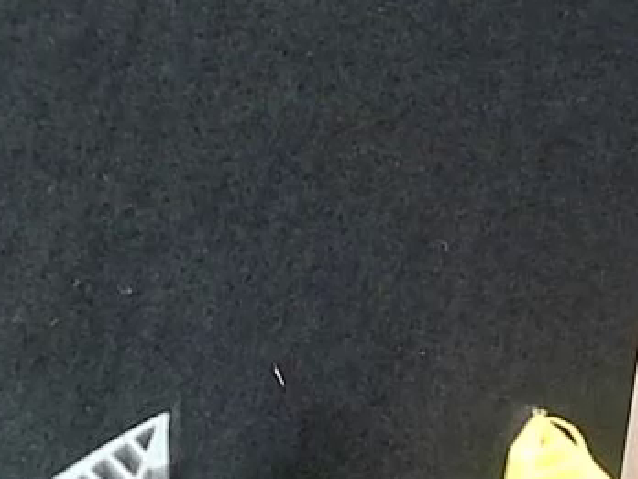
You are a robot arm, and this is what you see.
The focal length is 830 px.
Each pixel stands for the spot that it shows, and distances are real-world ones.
Q1. How far is pixel [576, 349] located from pixel [411, 450]? Reply in plain English.
A1. The segment joining pixel [576, 349] and pixel [411, 450] has a length of 4 cm.

Q2. How far is pixel [576, 349] from where the picture was taken? Reply in plain English.
A2. The depth of pixel [576, 349] is 18 cm.

Q3. How far back from the lens is pixel [202, 457]? Reply in plain English.
A3. The distance from the camera to pixel [202, 457] is 16 cm.

Q4. How far is pixel [294, 424] from pixel [43, 35]? Reply in plain English.
A4. Measured point to point, pixel [294, 424] and pixel [43, 35] are 10 cm apart.

Q5. I want to know how far pixel [151, 268] is from the camera. Reply in plain English.
A5. From where the picture was taken, pixel [151, 268] is about 17 cm away.

Q6. What's the distance from my viewpoint to pixel [43, 35]? Reply in plain English.
A6. The camera is separated from pixel [43, 35] by 19 cm.

